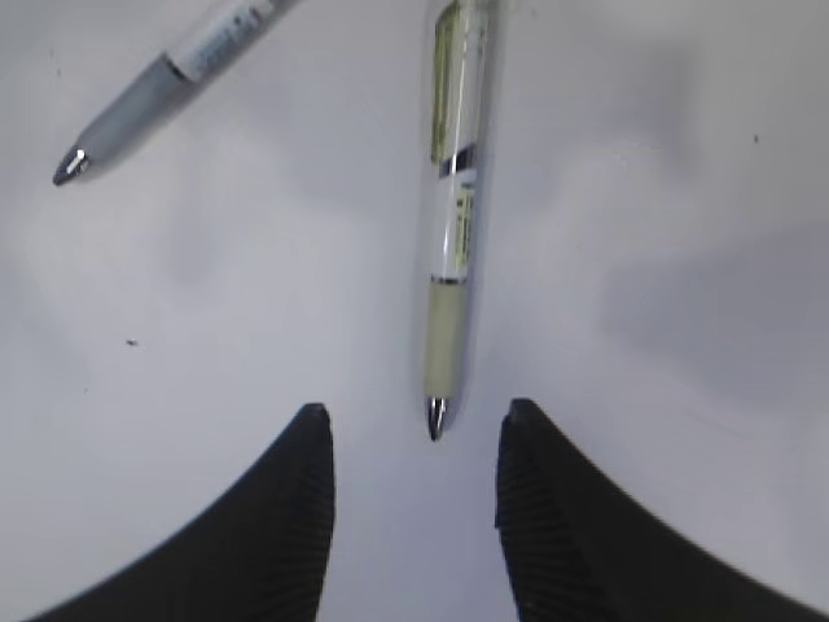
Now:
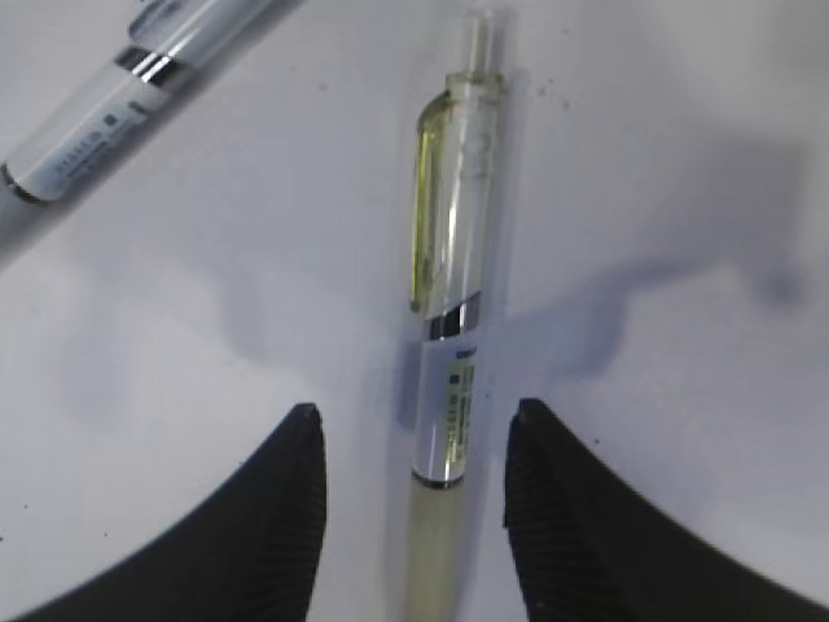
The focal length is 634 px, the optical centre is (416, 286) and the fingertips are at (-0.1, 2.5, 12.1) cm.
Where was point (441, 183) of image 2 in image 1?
[451, 66]
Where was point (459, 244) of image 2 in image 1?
[464, 103]
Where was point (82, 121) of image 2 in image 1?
[219, 18]
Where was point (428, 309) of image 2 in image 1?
[442, 157]
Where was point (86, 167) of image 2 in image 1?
[217, 57]
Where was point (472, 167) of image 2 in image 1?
[472, 50]
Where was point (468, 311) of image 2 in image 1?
[470, 156]
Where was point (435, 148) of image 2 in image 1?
[448, 42]
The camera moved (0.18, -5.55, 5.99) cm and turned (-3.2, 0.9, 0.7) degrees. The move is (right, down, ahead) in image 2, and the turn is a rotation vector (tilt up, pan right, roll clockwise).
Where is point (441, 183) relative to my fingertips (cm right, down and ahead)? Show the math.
Match in image 1: (451, 66)
Lens distortion: small
Without the rotation = (451, 66) rotated by (3.2, -0.9, -0.7) degrees = (439, 25)
Parallax in y = 25 - 183 = -158 px
Pixels from centre = 25 - 286 = -261 px
Depth = (focal length · move down - pixels from centre · move ahead) / parallax = (634 · (-5.55) - (-261) · 5.99) / (-158) = (-3518.7 - (-1563.39)) / (-158) = -1955.31 / (-158) = 12.4 cm
Right of the camera = (x - centre x) · depth / focal length = (441 - 416) · 12.4 / 634 = 0.5 cm
Down from the camera = (y - centre y) · depth / focal length = (183 - 286) · 12.4 / 634 = -2.0 cm
From the fingertips = (right, down, depth) - fingertips = (0.5, -2.0, 12.4) - (-0.1, 2.5, 12.1) = (0.6, -4.5, 0.3) cm
Would closing now pinch that exact spot? no
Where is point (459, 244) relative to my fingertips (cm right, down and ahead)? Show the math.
Match in image 1: (464, 103)
Lens distortion: small
Without the rotation = (464, 103) rotated by (3.2, -0.9, -0.7) degrees = (452, 64)
Parallax in y = 64 - 244 = -180 px
Pixels from centre = 64 - 286 = -222 px
Depth = (focal length · move down - pixels from centre · move ahead) / parallax = (634 · (-5.55) - (-222) · 5.99) / (-180) = (-3518.7 - (-1329.78)) / (-180) = -2188.92 / (-180) = 12.2 cm
Right of the camera = (x - centre x) · depth / focal length = (459 - 416) · 12.2 / 634 = 0.8 cm
Down from the camera = (y - centre y) · depth / focal length = (244 - 286) · 12.2 / 634 = -0.8 cm
From the fingertips = (right, down, depth) - fingertips = (0.8, -0.8, 12.2) - (-0.1, 2.5, 12.1) = (0.9, -3.3, 0.1) cm
Would closing now pinch that exact spot? no
